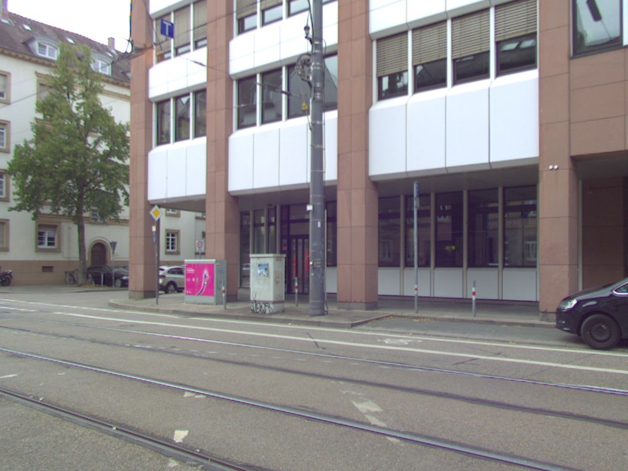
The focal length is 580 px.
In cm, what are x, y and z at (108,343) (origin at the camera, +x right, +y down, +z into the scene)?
(-386, 198, 1095)

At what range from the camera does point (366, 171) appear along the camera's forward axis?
16.9 m

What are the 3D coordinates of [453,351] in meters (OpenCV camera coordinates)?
(2.42, 1.97, 10.05)

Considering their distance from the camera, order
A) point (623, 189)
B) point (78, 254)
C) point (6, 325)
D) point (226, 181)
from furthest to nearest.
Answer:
point (78, 254) → point (226, 181) → point (623, 189) → point (6, 325)

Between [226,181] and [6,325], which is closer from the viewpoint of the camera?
[6,325]

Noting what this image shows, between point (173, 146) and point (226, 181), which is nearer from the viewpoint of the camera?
point (226, 181)

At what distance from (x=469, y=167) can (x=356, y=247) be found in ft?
12.9

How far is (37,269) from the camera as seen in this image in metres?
39.8

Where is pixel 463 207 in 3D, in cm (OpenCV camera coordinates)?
(560, -102, 2175)

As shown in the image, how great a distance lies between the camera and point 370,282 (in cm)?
1686

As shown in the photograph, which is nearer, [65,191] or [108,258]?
[65,191]

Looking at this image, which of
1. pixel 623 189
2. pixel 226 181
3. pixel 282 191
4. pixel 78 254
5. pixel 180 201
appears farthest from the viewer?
pixel 78 254

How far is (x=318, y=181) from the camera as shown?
15.8 m

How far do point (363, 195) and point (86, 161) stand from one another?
2340 centimetres

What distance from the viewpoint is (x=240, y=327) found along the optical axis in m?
14.6

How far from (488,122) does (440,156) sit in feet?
4.86

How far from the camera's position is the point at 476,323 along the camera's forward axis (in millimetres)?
14147

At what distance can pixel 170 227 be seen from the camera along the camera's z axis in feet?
163

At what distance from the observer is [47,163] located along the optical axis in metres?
33.6

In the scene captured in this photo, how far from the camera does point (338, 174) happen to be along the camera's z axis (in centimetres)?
1745

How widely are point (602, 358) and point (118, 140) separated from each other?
34.2 meters

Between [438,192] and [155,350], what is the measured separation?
12.2 metres

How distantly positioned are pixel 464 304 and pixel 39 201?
28.8 metres
